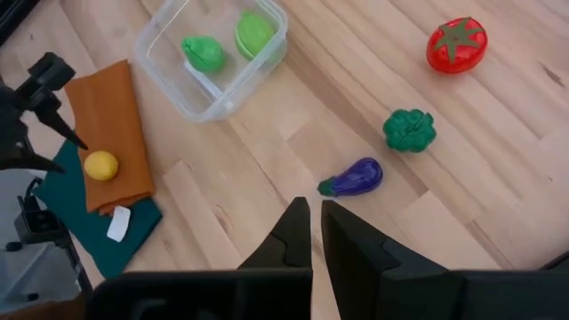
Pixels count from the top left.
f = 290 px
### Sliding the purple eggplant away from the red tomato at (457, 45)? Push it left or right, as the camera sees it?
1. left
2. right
1. left

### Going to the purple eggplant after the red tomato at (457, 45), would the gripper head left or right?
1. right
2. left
2. left

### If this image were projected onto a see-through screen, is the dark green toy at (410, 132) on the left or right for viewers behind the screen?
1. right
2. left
2. left

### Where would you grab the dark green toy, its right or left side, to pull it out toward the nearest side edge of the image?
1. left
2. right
2. right

